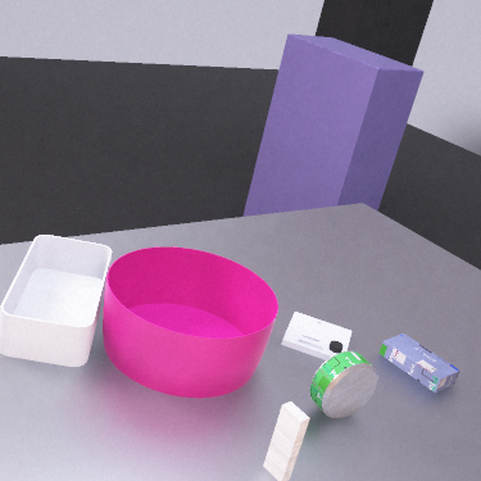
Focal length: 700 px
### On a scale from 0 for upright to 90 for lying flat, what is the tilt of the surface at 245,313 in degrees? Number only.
7

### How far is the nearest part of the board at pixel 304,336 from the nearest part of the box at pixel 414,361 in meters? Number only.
0.047

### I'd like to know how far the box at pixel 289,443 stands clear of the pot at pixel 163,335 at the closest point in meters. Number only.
0.112

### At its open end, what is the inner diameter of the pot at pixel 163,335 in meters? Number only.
0.228

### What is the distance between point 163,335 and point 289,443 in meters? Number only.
0.191

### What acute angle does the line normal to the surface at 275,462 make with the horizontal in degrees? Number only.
0

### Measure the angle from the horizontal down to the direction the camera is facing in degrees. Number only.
24

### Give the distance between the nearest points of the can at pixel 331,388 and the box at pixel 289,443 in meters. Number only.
0.103

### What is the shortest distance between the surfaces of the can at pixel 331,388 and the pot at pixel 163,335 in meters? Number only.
0.072

